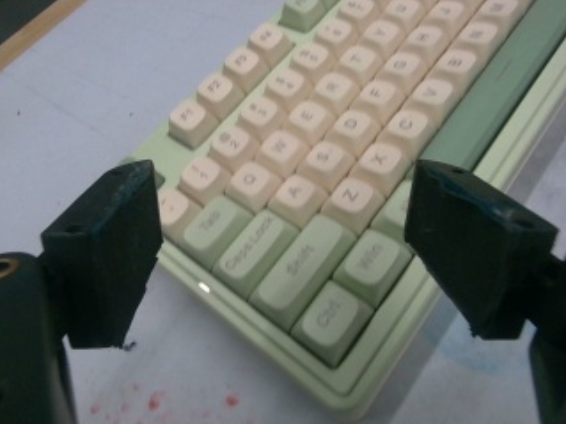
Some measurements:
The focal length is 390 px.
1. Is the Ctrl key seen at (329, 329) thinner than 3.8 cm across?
yes
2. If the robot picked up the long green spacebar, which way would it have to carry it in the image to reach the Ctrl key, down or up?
down
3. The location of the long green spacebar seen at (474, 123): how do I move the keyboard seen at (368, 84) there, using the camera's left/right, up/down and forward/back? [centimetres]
3.4 cm to the right; 2.1 cm down; 2.1 cm back
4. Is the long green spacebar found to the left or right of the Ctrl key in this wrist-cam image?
right
